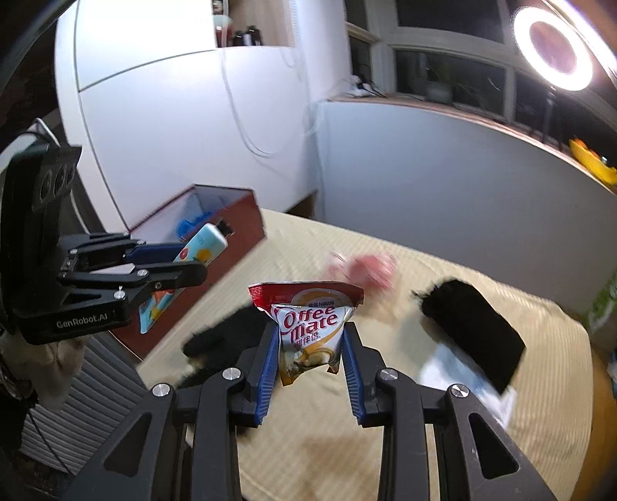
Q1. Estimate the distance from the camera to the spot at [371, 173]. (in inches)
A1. 26.1 inches

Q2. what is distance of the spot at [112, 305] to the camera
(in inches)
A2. 3.5 inches

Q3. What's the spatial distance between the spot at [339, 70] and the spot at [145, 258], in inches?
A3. 34.7 inches

